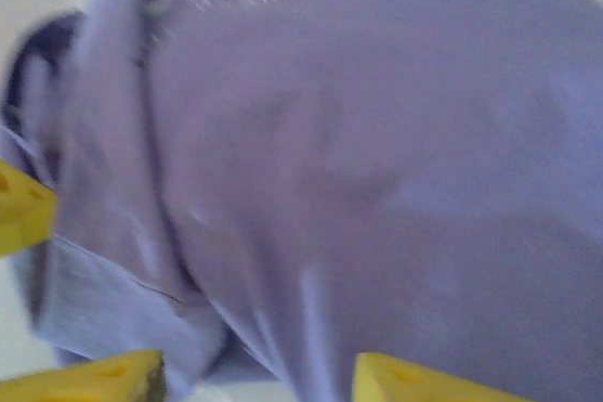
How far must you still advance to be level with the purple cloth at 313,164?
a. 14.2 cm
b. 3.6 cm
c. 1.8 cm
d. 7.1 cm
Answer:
d.
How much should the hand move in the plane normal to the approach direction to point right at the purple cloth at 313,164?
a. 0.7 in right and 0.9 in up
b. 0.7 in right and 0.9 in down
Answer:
a.
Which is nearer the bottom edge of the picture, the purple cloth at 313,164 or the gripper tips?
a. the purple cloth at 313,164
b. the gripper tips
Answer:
b.
